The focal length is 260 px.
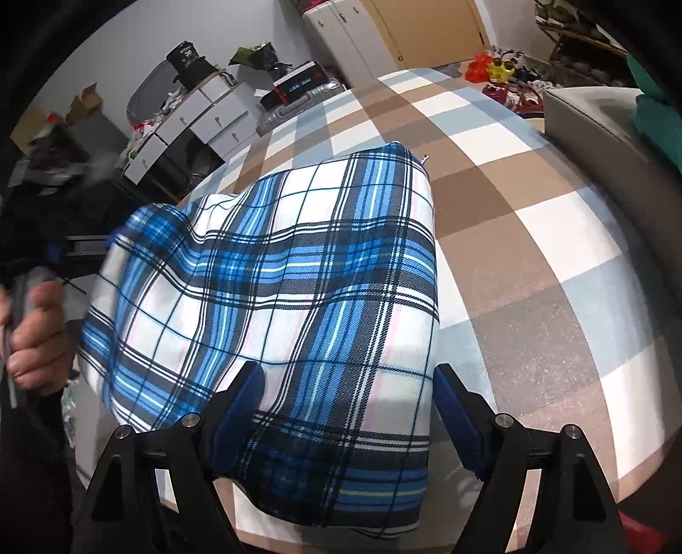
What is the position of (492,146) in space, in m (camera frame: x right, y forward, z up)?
(0.132, 0.187, 0.136)

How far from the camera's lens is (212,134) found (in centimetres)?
114.9

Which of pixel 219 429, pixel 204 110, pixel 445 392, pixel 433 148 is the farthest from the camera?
pixel 204 110

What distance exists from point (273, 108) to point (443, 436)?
1.391 m

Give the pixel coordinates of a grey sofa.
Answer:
(597,127)

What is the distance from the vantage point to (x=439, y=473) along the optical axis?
108mm

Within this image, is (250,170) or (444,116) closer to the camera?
(444,116)

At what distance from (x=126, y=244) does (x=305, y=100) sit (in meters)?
1.165

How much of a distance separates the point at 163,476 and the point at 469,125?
512mm

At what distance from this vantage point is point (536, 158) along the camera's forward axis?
160 mm

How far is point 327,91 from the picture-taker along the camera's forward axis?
35.60 inches

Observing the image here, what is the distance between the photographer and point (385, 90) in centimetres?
35.5

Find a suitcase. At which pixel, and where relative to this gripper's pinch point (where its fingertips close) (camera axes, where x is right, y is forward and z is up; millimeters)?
[294, 106], offset (-245, 816, 883)

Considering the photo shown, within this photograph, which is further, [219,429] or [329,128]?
[329,128]

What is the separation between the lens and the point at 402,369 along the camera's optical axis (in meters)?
0.102

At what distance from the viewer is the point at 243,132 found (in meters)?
1.197

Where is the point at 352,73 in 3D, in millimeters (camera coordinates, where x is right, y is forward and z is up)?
(20, 970, 1104)

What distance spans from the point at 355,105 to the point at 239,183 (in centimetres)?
24.0

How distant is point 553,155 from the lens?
0.152m
